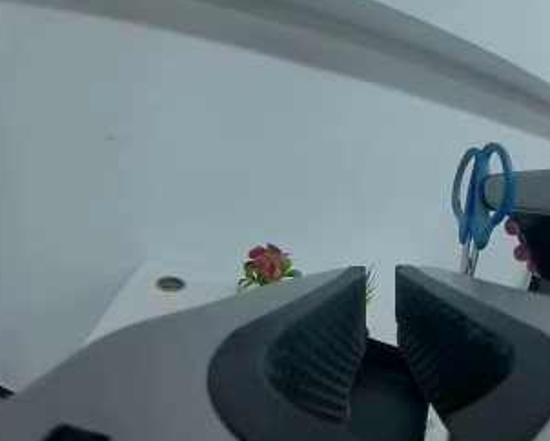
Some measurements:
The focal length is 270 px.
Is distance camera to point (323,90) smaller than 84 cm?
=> yes
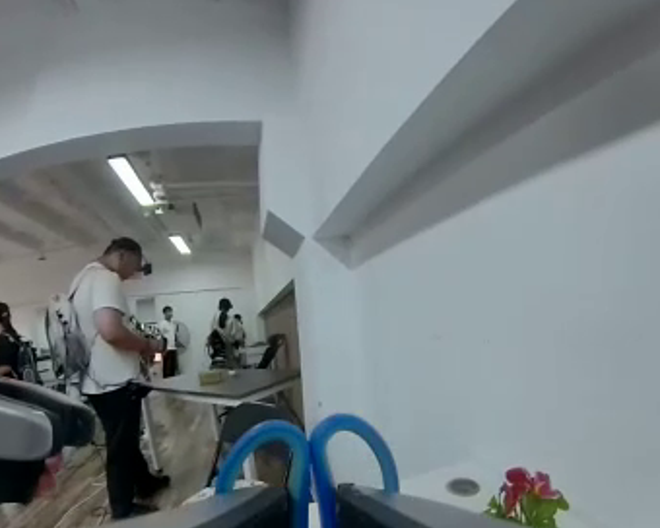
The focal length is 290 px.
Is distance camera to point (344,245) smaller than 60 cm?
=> no
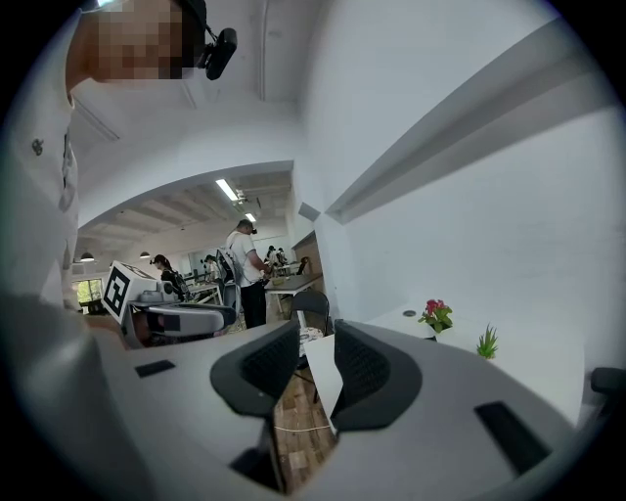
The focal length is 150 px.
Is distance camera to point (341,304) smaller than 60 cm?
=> no
